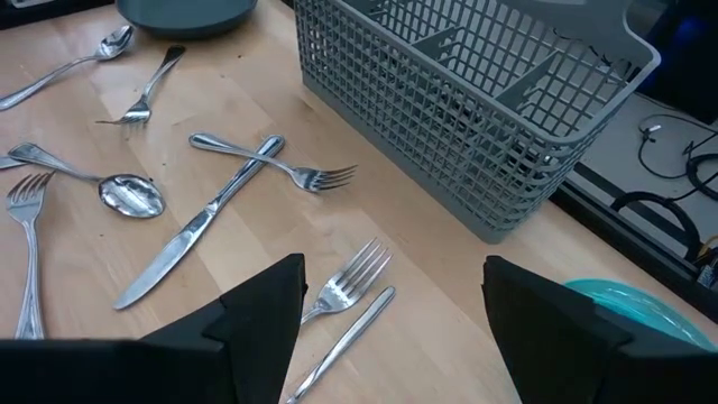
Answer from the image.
### If someone meant to list the knife at (185, 239) and the fork at (24, 201) from right to left but mistakenly went left to right, which would they name first, the knife at (185, 239) or the fork at (24, 201)?
the fork

### From the camera's view, can you rule out the knife at (185, 239) being to the right of the fork at (24, 201)?
no

